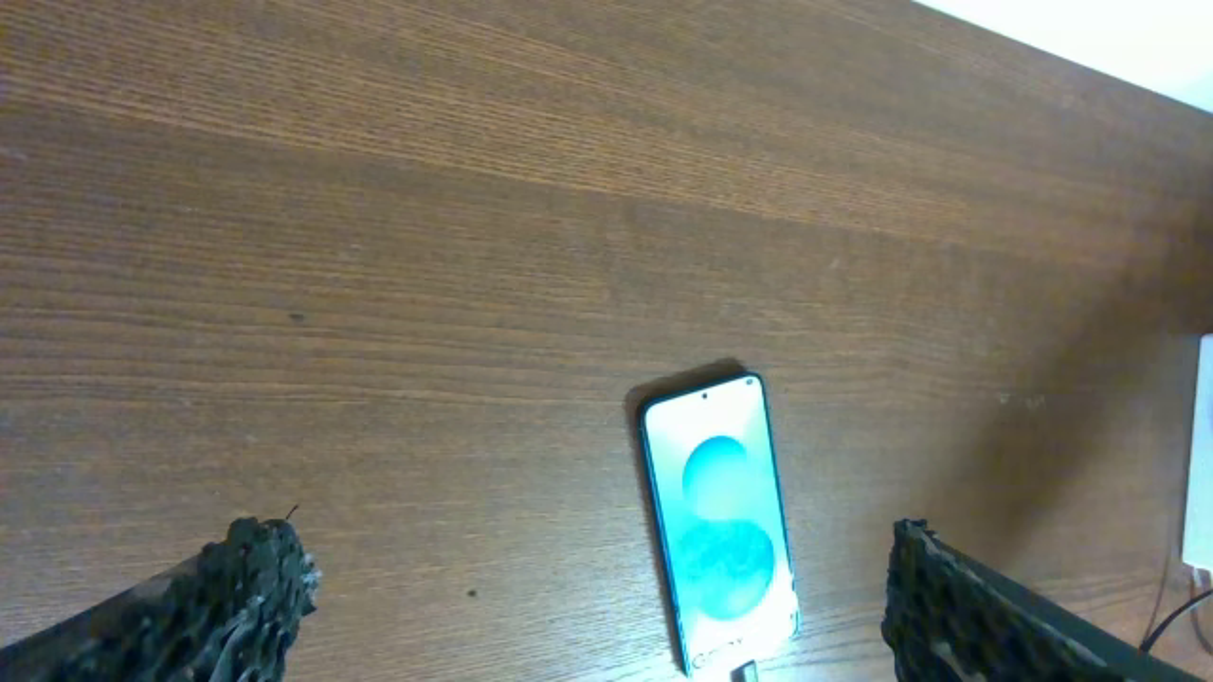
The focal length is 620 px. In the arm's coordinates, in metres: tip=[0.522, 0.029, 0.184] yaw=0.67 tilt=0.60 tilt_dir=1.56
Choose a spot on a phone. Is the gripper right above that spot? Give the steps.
Phone: at (706, 425)
Where the gripper would land: (430, 418)
Error right in the image: about 0.135 m
Error up in the image: about -0.008 m
Image right, in the arm's axes = (cos(yaw), sin(yaw)) = (cos(0.67), sin(0.67)) = (0.784, 0.621)
Image up, in the arm's axes = (-sin(yaw), cos(yaw)) = (-0.621, 0.784)
Move = error right * image right + error up * image up = 0.135 * (0.784, 0.621) + (-0.008) * (-0.621, 0.784) = (0.111, 0.078) m
Goal = tip + move = (0.522, 0.029) + (0.111, 0.078) = (0.633, 0.107) m
Distance to move = sqrt(0.111^2 + 0.078^2) = 0.136 m
Lined up (within 0.02 m)? 0.136 >= 0.02, so no
